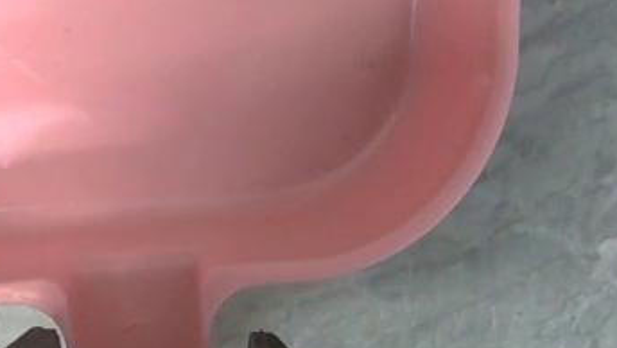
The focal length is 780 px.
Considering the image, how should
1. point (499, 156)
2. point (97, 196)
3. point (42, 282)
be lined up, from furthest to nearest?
1. point (499, 156)
2. point (97, 196)
3. point (42, 282)

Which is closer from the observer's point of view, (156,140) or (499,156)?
(156,140)

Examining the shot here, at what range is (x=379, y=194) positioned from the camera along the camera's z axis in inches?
6.16

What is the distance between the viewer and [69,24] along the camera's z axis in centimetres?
15.0

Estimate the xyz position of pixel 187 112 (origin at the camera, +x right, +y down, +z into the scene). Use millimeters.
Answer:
(-25, -13, 159)

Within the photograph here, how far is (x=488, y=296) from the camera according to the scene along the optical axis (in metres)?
0.189

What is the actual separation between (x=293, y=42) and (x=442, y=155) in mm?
37

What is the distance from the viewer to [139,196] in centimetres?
16.1

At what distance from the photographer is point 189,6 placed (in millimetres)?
154

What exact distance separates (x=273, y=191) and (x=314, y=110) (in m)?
0.019

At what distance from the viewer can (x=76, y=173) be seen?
0.515ft

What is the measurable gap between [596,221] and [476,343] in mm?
39

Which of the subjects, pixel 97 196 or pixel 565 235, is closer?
pixel 97 196

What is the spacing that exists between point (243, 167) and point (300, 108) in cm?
1.7

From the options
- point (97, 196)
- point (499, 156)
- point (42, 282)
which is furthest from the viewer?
point (499, 156)

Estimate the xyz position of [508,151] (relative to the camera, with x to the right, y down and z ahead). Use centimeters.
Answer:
(4.2, -0.4, 17.9)

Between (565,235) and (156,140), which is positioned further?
(565,235)

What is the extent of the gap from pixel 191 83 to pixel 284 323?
6.0 centimetres

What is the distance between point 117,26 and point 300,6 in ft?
0.119

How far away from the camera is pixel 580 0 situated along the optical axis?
17.3 centimetres

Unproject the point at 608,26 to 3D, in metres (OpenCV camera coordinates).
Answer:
(0.060, -0.030, 0.175)

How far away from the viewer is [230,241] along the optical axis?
0.483 feet

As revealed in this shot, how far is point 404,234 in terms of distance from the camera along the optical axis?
5.61 inches
